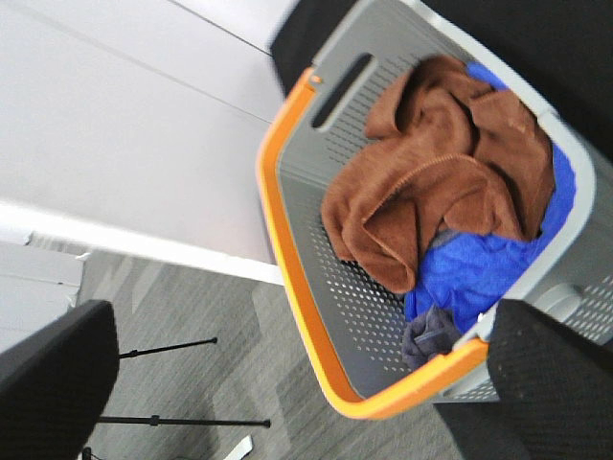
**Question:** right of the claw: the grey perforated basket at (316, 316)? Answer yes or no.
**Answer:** yes

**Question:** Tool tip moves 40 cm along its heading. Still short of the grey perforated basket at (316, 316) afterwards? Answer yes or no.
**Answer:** no

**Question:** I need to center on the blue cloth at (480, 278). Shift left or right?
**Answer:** right

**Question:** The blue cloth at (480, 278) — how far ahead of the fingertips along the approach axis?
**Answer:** around 284 mm

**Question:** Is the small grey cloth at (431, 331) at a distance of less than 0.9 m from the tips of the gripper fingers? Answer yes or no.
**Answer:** yes

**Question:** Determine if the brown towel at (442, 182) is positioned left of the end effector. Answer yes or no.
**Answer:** no

